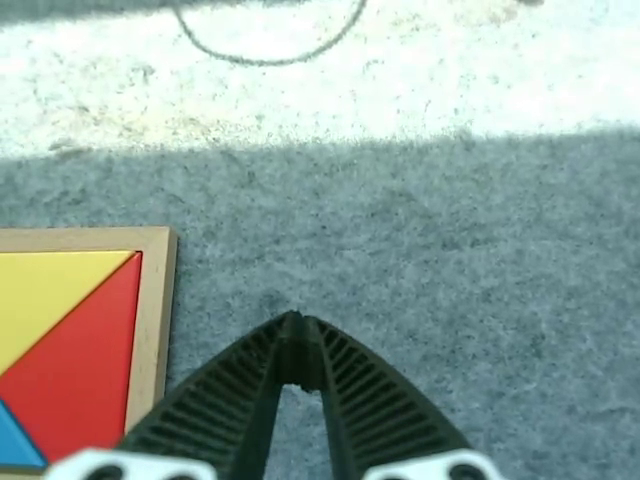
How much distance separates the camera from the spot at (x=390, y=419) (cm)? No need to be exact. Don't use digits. Nine centimetres
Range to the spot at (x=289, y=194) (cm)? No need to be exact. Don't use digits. Eighteen centimetres
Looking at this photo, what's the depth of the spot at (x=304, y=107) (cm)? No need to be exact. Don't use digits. Nineteen centimetres
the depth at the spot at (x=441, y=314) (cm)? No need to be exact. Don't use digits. Seventeen centimetres
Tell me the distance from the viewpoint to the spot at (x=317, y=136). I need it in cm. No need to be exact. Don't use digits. Nineteen centimetres
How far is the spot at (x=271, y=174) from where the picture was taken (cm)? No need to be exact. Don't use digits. Eighteen centimetres
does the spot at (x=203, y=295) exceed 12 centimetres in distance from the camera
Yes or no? Yes
